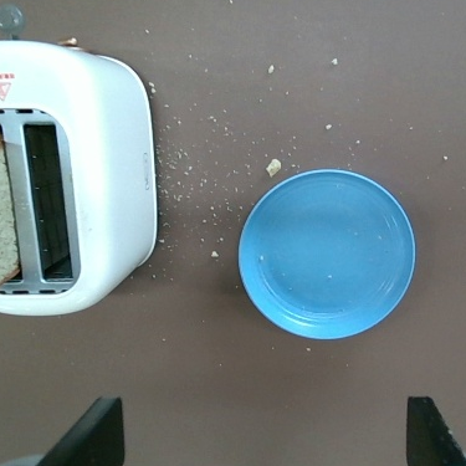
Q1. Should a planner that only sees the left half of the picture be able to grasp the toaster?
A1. yes

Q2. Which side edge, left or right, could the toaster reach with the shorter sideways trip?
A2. left

